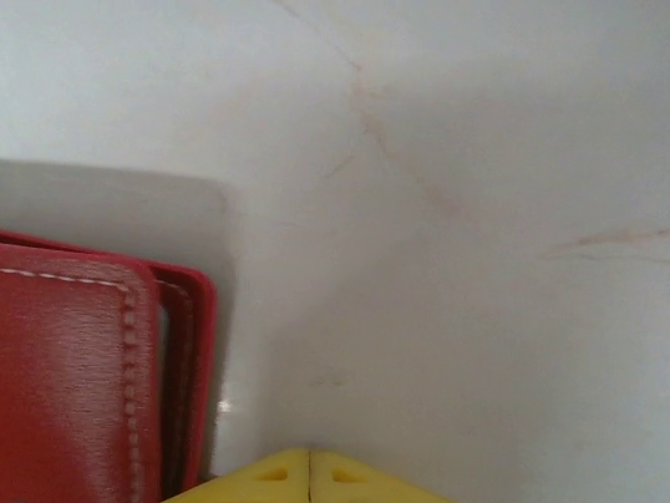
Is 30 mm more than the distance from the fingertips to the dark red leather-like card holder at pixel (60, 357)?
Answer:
No.
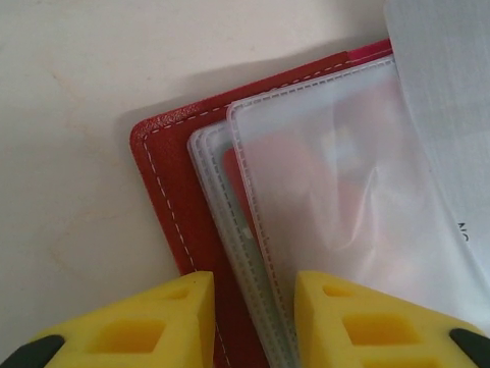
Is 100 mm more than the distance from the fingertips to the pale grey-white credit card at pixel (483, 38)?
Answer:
Yes.
